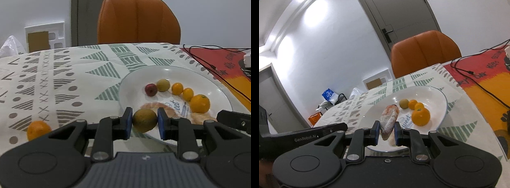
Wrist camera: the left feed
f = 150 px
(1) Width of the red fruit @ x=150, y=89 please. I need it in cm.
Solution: Around 2.3 cm
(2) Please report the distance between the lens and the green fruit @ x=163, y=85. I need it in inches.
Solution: Around 11.7 in
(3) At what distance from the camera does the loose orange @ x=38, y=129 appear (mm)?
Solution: Around 150 mm
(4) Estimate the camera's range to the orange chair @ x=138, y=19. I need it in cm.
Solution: Around 76.4 cm
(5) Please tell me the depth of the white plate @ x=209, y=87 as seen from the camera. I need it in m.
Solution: Around 0.300 m
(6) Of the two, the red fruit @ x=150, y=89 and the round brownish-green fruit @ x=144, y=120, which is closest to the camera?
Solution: The round brownish-green fruit
